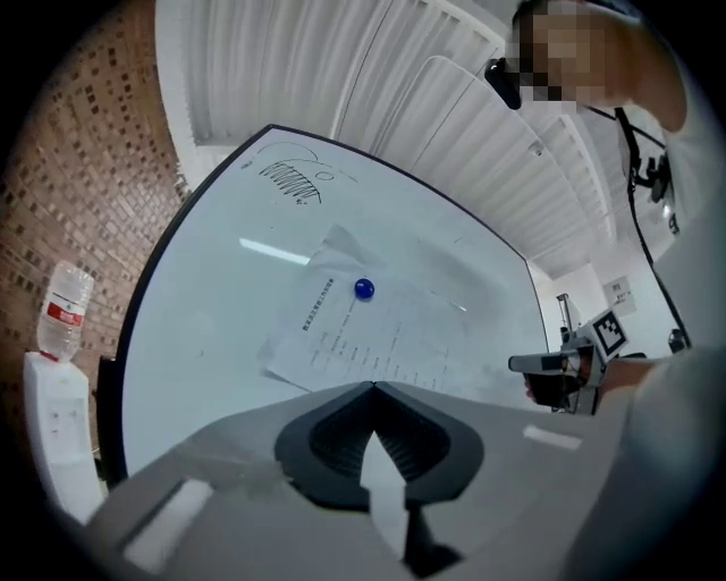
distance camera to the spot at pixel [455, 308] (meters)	0.319
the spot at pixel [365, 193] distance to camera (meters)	0.323
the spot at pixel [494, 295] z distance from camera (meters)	0.400
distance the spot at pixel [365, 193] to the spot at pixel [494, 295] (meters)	0.414
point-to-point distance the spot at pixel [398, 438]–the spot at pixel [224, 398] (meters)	0.187
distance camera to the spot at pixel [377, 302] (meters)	0.252
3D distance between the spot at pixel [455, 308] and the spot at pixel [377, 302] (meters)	0.177
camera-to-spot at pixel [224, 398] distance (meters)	0.137
